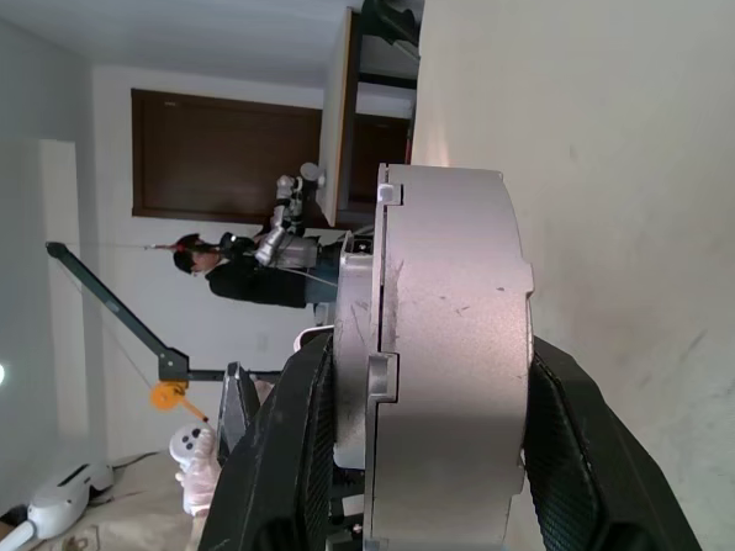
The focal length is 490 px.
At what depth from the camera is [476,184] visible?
0.323 ft

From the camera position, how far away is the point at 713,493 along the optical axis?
0.550 feet

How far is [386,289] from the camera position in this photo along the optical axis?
3.23 inches

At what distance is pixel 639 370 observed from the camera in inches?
8.00

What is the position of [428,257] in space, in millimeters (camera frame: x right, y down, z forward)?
(11, -3, 85)

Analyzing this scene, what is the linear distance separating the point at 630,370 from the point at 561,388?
157 mm

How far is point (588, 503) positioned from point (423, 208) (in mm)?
55

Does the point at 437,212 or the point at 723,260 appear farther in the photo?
the point at 723,260

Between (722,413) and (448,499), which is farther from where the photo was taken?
(722,413)

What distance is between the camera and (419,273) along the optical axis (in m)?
0.083

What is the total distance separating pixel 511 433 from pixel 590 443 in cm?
1.3

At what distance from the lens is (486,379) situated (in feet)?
0.254

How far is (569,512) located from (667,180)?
0.553 ft

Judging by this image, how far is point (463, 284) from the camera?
0.269 ft

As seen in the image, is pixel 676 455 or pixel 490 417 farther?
pixel 676 455

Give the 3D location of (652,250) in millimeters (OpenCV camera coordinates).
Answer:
(117, -10, 199)

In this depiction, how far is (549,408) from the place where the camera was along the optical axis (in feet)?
0.253
